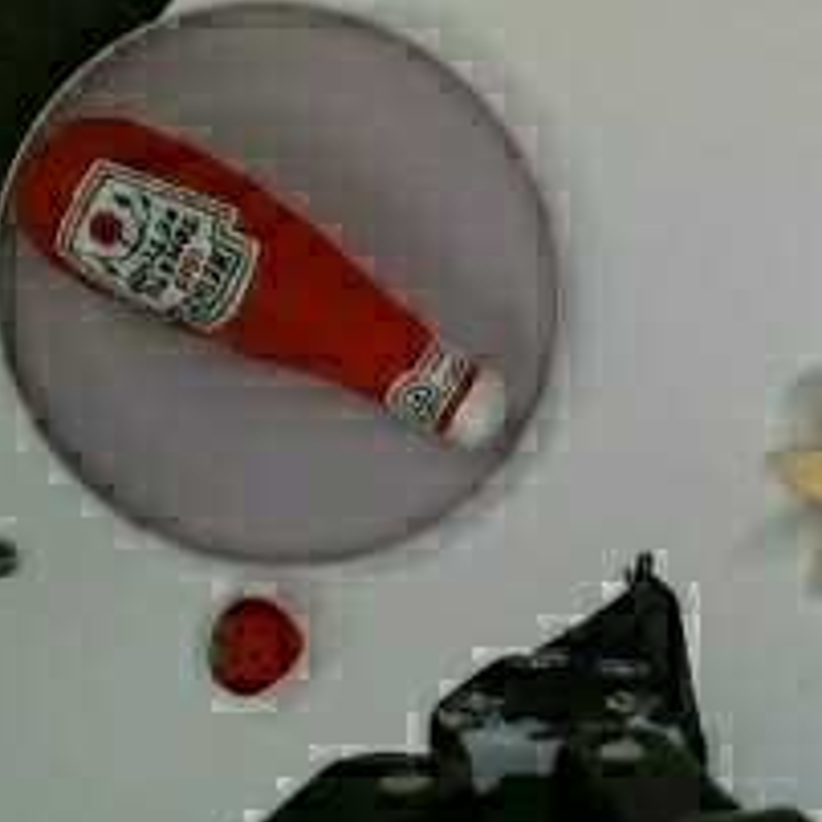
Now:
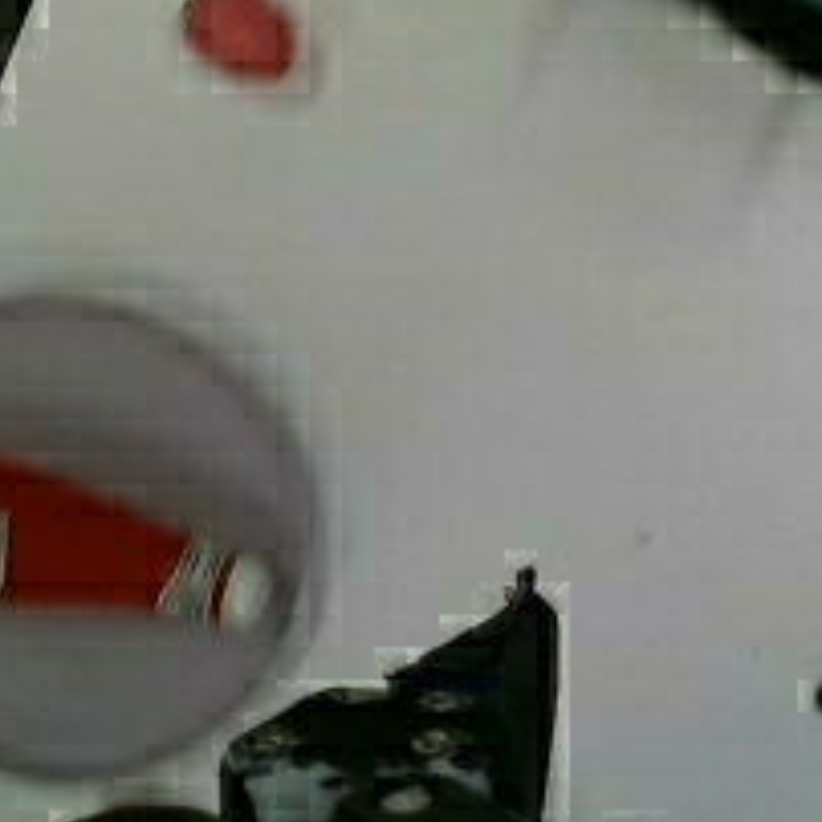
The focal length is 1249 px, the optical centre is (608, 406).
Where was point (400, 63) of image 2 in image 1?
out of view
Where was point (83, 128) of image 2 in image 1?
out of view
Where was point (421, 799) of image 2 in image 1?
on the gripper
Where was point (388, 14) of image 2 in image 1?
out of view
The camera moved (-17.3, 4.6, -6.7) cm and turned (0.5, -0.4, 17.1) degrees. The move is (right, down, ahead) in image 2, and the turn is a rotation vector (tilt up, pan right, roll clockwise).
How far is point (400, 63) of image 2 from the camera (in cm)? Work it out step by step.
Same point in image 1: out of view, so can't triangulate
Estimated depth ≈ 53.3 cm
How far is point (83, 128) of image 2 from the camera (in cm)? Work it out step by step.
Same point in image 1: out of view, so can't triangulate
Estimated depth ≈ 53.1 cm
